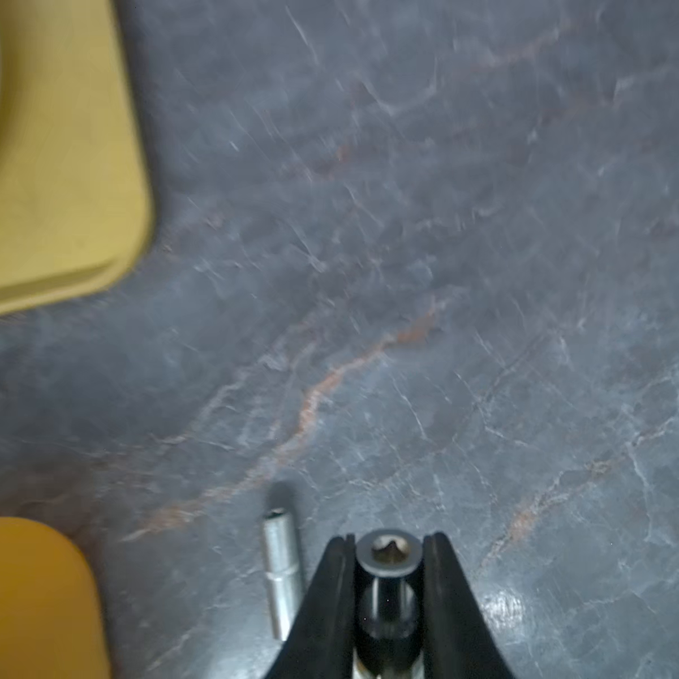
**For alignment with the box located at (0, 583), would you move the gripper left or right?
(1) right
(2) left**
2

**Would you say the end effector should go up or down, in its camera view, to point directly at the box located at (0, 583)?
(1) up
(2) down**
2

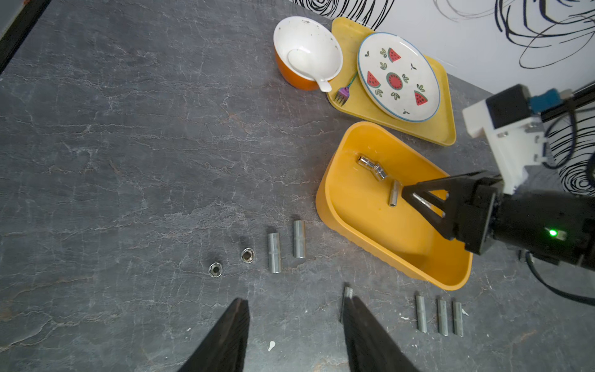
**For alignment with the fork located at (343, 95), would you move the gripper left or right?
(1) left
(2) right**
2

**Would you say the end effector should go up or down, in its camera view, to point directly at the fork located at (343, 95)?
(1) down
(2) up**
2

